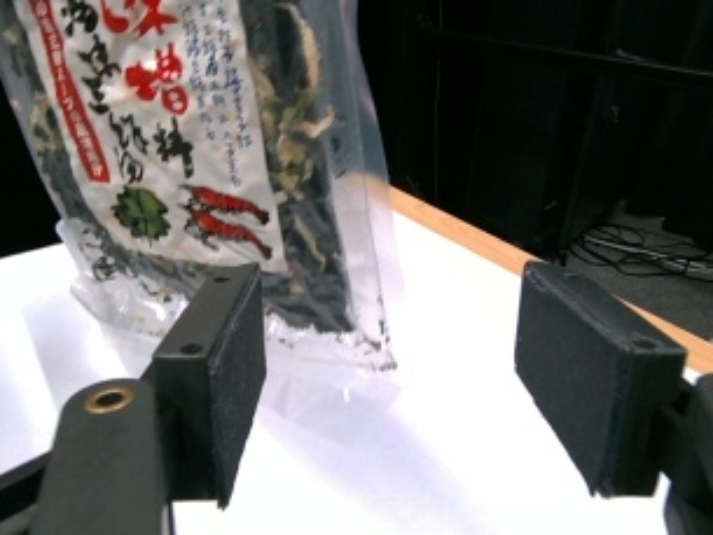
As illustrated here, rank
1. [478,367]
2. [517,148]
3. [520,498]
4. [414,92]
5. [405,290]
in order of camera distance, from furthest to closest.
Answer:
1. [517,148]
2. [414,92]
3. [405,290]
4. [478,367]
5. [520,498]

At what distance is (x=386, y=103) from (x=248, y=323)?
152.0cm

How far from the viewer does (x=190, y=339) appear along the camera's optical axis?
0.073 m

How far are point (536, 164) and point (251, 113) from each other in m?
1.608

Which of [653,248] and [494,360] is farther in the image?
[653,248]

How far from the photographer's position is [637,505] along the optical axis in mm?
300

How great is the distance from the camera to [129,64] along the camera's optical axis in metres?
0.181

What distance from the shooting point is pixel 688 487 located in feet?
0.219

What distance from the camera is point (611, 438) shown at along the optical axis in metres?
0.074

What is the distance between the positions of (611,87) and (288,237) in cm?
155.3

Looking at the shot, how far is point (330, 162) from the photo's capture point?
0.569ft

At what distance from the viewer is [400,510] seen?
29.5cm

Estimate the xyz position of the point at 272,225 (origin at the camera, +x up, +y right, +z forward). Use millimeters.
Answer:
(16, -32, 193)

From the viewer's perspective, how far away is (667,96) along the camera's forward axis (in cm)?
187.0

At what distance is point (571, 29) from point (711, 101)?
2.435 feet

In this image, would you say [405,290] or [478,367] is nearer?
[478,367]

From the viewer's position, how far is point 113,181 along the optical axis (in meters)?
0.212

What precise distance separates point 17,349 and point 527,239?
1.628 metres

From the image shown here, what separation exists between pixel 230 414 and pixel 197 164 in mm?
135

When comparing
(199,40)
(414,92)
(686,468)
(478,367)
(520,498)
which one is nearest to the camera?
(686,468)

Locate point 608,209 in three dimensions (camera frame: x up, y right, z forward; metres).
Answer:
(0.233, 1.003, 2.030)

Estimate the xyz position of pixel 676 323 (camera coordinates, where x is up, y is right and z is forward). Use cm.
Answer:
(-16.9, 96.2, 153.7)

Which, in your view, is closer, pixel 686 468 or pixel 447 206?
pixel 686 468
